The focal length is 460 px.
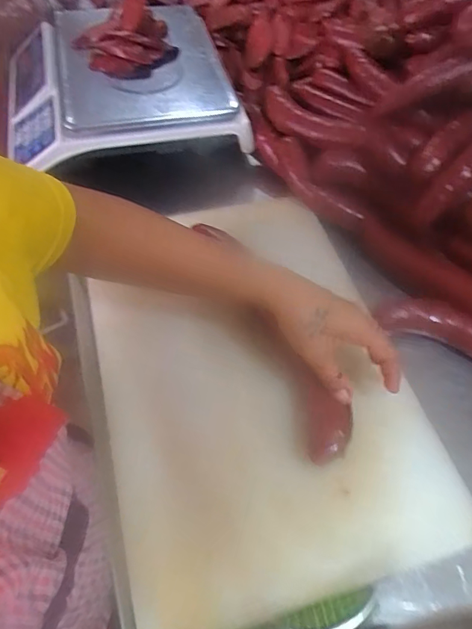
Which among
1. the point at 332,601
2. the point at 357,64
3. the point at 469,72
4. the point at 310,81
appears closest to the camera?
the point at 332,601

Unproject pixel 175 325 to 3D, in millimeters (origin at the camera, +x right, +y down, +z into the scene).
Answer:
(-64, 12, 489)

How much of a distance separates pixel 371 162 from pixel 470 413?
307 millimetres

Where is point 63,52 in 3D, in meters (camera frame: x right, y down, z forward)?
(-0.256, -0.390, 0.678)

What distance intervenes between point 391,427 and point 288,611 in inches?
7.08

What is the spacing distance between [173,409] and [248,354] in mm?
93

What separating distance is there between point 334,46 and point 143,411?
0.576m

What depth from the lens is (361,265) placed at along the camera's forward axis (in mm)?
593

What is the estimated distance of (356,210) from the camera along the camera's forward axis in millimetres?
587

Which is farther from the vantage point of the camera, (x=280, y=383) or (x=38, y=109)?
(x=38, y=109)

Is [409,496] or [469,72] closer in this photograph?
[409,496]

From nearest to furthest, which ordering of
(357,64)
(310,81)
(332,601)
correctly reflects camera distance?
(332,601)
(357,64)
(310,81)

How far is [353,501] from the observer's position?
1.306ft

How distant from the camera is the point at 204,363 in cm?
47.5

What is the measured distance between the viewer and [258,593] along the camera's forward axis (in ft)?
1.190

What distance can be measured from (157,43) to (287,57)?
22.0 centimetres

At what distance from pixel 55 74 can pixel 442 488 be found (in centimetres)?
71.9

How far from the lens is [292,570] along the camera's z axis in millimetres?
370

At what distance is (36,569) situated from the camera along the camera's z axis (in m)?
0.243

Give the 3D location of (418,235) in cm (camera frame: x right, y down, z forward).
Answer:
(21.8, -9.5, 55.0)

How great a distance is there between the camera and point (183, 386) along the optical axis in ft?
1.544

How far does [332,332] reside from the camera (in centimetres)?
38.7

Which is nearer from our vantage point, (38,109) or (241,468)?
(241,468)
